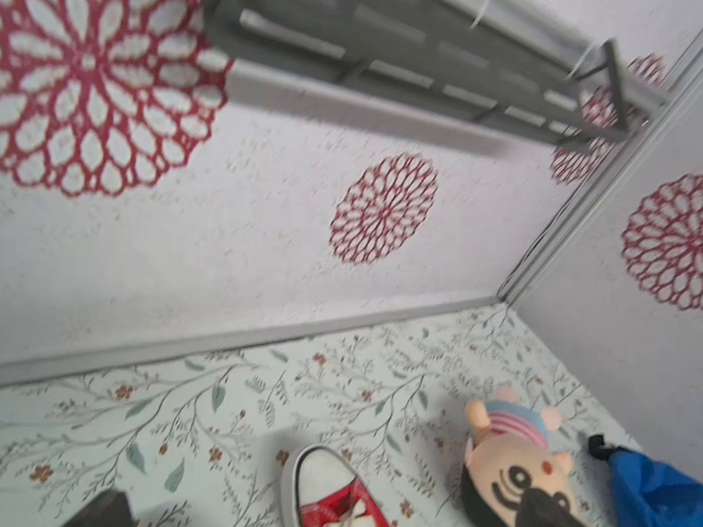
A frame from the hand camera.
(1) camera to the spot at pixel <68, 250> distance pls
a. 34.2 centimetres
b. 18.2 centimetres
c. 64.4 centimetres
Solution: a
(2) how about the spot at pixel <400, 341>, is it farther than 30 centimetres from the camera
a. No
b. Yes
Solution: b
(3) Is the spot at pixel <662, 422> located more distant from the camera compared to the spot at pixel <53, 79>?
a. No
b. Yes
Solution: b
